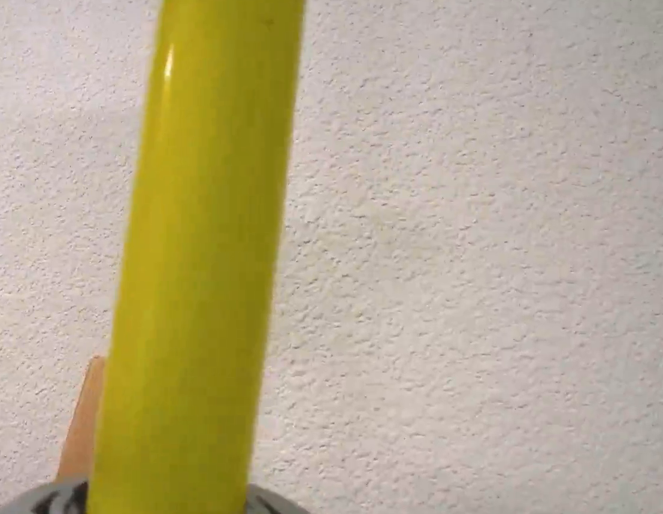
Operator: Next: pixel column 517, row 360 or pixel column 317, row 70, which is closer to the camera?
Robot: pixel column 517, row 360
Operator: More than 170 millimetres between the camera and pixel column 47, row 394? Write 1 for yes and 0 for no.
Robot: 1
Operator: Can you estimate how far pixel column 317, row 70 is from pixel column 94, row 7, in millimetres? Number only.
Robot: 170
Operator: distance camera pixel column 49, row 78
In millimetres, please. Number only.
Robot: 376
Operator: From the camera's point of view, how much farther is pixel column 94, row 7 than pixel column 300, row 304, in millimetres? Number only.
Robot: 70
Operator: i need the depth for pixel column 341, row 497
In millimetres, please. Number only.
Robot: 287
